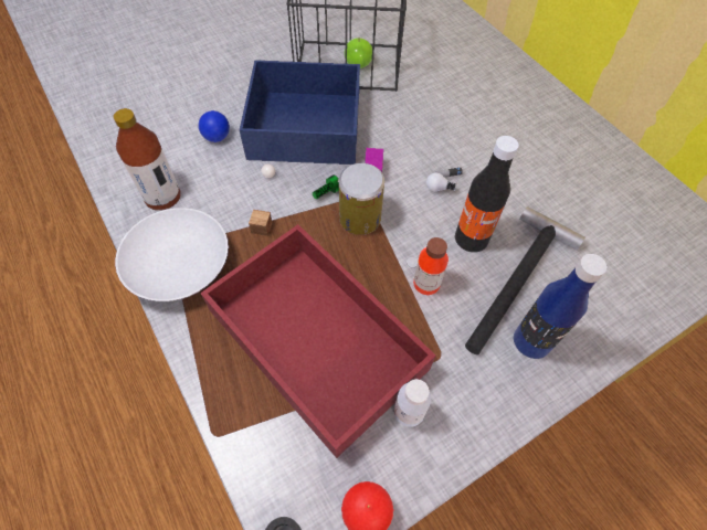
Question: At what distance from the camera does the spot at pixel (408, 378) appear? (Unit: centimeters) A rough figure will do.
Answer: 71

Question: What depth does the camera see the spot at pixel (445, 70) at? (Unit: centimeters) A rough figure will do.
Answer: 113

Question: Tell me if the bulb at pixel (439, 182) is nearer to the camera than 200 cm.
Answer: Yes

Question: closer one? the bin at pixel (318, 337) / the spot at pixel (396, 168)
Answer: bin at pixel (318, 337)

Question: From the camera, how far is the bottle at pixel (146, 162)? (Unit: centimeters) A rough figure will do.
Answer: 82

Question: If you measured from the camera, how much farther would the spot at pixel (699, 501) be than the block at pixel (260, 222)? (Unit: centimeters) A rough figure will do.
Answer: 40

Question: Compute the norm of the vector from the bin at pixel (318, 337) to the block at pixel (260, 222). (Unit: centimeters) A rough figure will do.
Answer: 23

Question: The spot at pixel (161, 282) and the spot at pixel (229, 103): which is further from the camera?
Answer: spot at pixel (229, 103)

